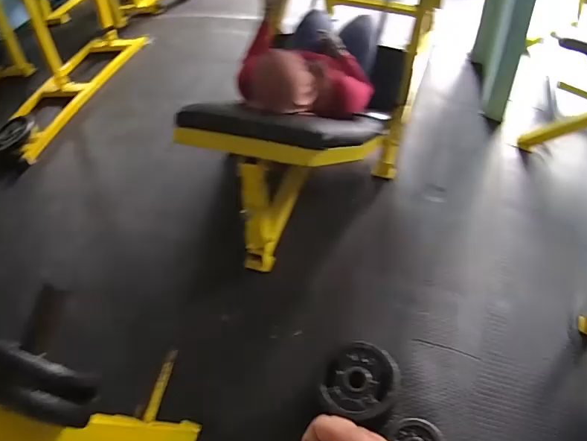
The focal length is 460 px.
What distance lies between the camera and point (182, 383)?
59.53 inches

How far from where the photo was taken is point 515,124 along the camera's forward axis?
6.998 feet

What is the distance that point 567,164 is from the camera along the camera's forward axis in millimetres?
1925

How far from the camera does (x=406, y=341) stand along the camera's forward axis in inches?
56.46

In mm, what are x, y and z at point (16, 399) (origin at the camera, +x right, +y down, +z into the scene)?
(-381, 219, 503)

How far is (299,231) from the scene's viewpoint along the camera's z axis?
1.75 metres

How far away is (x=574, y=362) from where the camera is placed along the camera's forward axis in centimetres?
138.8

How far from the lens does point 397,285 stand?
5.286 feet

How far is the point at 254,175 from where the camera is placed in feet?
4.55

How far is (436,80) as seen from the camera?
2410mm
